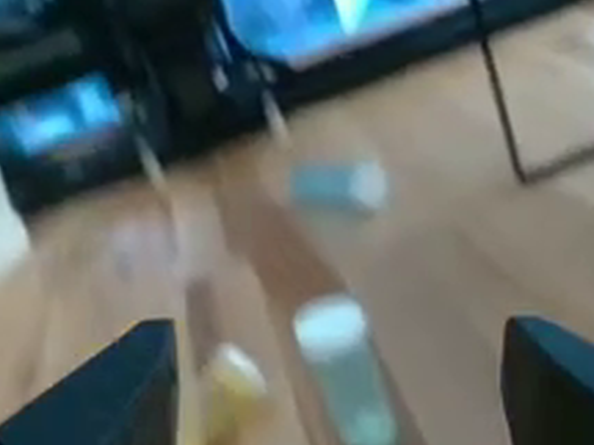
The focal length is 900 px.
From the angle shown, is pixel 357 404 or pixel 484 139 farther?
pixel 484 139

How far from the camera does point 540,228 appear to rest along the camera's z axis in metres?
0.457

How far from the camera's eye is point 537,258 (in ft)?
1.429

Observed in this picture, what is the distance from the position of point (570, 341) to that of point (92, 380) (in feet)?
0.168

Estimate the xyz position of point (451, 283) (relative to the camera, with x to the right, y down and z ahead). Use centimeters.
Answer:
(7.5, 3.0, 44.1)

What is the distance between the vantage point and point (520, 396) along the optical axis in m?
0.100

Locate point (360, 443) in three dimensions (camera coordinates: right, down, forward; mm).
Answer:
(24, 86, 351)

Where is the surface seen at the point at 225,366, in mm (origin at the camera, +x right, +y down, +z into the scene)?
(-32, 64, 400)

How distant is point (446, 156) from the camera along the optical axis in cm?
57.3

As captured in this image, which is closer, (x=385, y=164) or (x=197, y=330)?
(x=197, y=330)

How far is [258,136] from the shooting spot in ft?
2.364

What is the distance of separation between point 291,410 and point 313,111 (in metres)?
0.379

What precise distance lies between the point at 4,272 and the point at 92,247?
0.069 metres

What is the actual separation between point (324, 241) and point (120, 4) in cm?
28.3

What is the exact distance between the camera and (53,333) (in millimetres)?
533

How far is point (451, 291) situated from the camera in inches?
17.06

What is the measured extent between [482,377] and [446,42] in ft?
1.417

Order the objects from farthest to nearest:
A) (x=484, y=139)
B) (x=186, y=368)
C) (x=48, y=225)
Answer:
(x=48, y=225) → (x=484, y=139) → (x=186, y=368)

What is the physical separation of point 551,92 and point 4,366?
0.391 meters

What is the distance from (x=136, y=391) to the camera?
3.30 inches

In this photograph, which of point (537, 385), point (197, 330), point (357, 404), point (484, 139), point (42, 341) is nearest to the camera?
point (537, 385)

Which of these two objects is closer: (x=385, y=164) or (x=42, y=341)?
(x=42, y=341)

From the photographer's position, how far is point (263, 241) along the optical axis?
0.550 m
